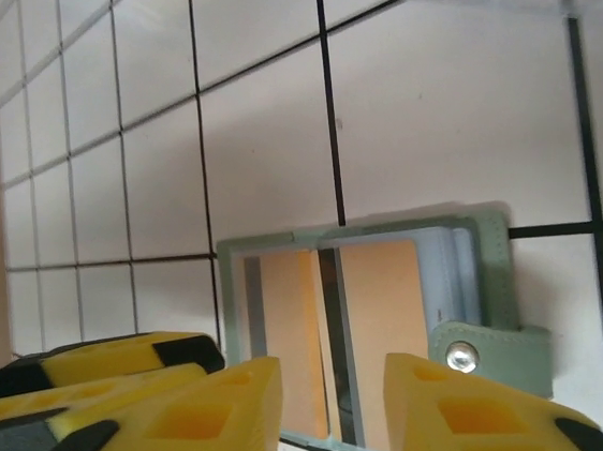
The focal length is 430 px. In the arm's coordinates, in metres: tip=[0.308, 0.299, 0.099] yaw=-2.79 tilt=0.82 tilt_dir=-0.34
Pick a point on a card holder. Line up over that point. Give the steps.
Card holder: at (466, 270)
Spot straight below the gripper: (469, 316)
Offset right in the picture ~ -0.002 m
Offset up in the picture ~ 0.017 m
Picture right, in the arm's axes = (cos(yaw), sin(yaw)) = (cos(-2.79), sin(-2.79)) = (-0.939, -0.344)
Picture up, in the arm's axes = (-sin(yaw), cos(yaw)) = (0.344, -0.939)
Move = offset right * picture right + offset up * picture up = -0.002 * (-0.939, -0.344) + 0.017 * (0.344, -0.939) = (0.008, -0.015) m
Target = tip + move = (0.308, 0.299) + (0.008, -0.015) = (0.316, 0.284) m
Length of the move = sqrt(0.008**2 + (-0.015)**2) = 0.017 m
Already lined up (within 0.02 m)? 0.017 < 0.02, so yes
